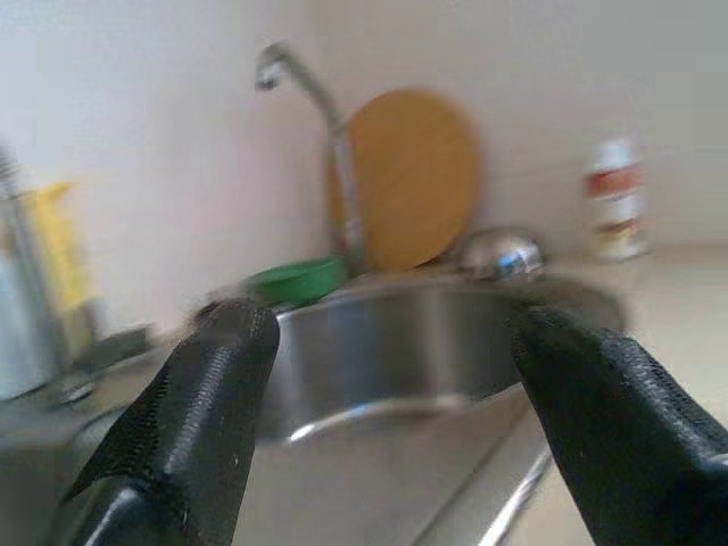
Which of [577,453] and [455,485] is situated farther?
[455,485]

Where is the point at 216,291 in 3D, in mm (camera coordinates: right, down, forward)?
(-212, 27, 652)

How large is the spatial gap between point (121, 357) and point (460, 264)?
1.389 feet

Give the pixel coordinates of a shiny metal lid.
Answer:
(499, 254)

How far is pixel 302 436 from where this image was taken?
55.3 centimetres

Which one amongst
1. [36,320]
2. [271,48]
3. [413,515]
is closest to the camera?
[413,515]

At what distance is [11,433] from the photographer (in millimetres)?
355

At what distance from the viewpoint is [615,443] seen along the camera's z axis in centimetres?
6.8

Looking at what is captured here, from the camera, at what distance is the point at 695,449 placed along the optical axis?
2.27 inches

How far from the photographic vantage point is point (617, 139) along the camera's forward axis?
562 mm

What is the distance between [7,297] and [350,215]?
482mm

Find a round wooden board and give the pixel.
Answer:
[412,181]

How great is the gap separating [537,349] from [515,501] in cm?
11.8

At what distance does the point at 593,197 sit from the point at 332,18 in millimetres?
539

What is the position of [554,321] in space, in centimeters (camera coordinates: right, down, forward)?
(3.7, 1.0, 9.1)

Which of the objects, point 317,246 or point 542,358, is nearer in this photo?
point 542,358

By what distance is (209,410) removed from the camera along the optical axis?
65mm

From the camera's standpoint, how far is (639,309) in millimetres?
362

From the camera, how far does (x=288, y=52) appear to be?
77.1cm
